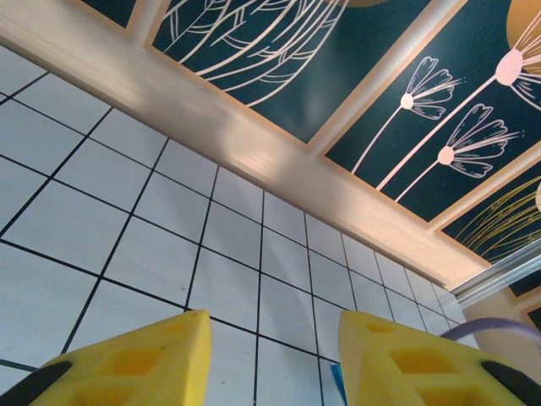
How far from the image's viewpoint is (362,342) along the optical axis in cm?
7.4

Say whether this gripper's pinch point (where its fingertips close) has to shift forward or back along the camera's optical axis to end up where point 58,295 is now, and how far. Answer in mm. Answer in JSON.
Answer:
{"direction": "forward", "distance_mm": 223}

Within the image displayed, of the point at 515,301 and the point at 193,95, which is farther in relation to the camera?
the point at 515,301

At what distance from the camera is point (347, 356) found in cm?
8.6

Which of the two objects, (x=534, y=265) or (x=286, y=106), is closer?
(x=286, y=106)

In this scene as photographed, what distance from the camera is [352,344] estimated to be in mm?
81

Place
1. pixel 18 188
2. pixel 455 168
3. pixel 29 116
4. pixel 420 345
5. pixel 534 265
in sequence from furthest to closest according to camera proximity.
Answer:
pixel 534 265 > pixel 455 168 > pixel 29 116 > pixel 18 188 > pixel 420 345

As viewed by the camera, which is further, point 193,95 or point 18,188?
point 193,95

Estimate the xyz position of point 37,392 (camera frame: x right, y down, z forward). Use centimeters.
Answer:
(-3.9, 3.2, 5.6)

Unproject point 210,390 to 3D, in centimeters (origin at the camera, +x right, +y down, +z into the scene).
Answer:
(-6.1, 19.1, 34.2)

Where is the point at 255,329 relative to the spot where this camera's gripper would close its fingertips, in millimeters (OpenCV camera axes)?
(-18, 125, 332)

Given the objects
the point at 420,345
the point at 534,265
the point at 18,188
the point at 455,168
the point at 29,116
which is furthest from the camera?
the point at 534,265

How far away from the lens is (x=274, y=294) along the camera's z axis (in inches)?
19.10

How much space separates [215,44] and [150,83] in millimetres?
126

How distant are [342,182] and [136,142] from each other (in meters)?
0.39

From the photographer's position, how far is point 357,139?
0.62m

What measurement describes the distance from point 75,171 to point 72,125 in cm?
8.9

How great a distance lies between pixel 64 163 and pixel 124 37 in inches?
8.85

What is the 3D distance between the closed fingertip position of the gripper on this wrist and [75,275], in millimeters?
317

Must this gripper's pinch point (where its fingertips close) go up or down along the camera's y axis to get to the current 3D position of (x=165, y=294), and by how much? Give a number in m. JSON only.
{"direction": "down", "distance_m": 0.069}

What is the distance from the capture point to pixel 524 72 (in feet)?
1.79

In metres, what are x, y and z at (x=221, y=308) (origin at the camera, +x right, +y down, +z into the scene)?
(-0.060, 0.129, 0.416)

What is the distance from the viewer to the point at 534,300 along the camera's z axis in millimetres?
769

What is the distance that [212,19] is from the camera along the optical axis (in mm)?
493

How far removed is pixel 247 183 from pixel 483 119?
442 millimetres

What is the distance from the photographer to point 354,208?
2.359 ft

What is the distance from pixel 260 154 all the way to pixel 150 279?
332 millimetres
